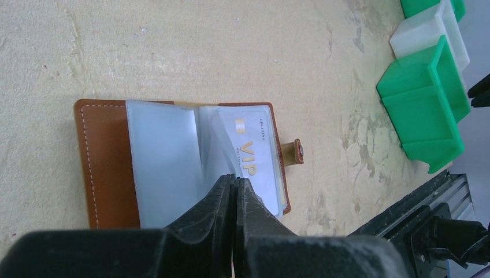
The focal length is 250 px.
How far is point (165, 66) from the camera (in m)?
0.182
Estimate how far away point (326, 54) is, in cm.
31.7
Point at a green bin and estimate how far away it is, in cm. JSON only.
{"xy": [420, 89], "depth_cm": 34.3}
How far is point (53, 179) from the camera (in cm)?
13.3
